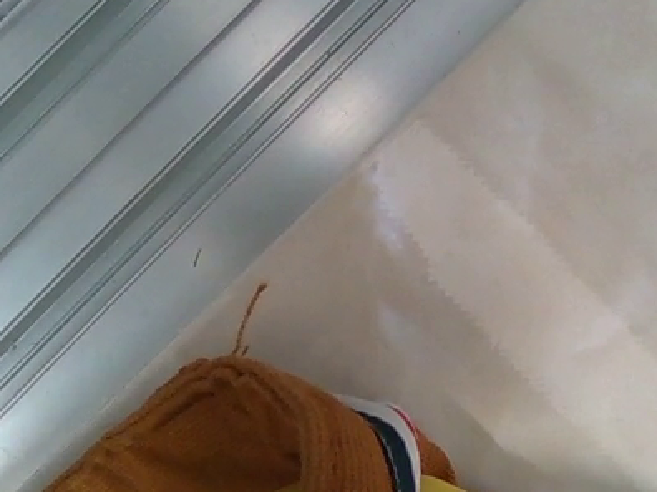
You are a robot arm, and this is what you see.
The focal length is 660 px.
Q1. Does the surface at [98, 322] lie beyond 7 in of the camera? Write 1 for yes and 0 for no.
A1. 0

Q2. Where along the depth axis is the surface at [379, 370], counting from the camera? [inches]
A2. 4.1 in

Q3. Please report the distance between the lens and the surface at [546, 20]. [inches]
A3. 4.1 in

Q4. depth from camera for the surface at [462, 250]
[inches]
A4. 4.1 in

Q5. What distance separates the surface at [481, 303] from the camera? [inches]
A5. 4.1 in

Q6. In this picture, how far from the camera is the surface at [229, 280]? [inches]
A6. 4.2 in

